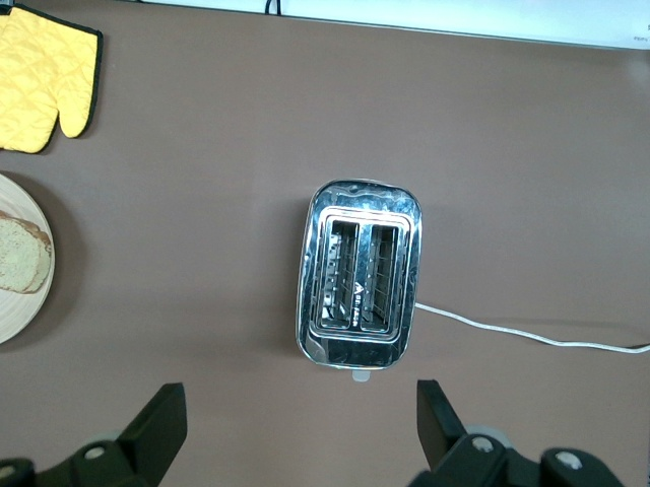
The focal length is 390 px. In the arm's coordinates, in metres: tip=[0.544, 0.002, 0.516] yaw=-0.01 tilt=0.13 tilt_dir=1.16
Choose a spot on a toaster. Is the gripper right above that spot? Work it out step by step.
Toaster: at (360, 264)
Spot straight below the gripper: (303, 292)
Error right in the picture ≈ 0.074 m
Error up in the picture ≈ 0.035 m
Picture right, in the arm's axes = (cos(yaw), sin(yaw)) = (cos(-0.01), sin(-0.01)) = (1.000, -0.010)
Picture up, in the arm's axes = (-sin(yaw), cos(yaw)) = (0.010, 1.000)
Move = error right * picture right + error up * picture up = 0.074 * (1.000, -0.010) + 0.035 * (0.010, 1.000) = (0.074, 0.034) m
Goal = tip + move = (0.544, 0.002) + (0.074, 0.034) = (0.618, 0.036) m
Length of the move = sqrt(0.074^2 + 0.034^2) = 0.081 m
Lined up (within 0.02 m)? 0.081 >= 0.02, so no
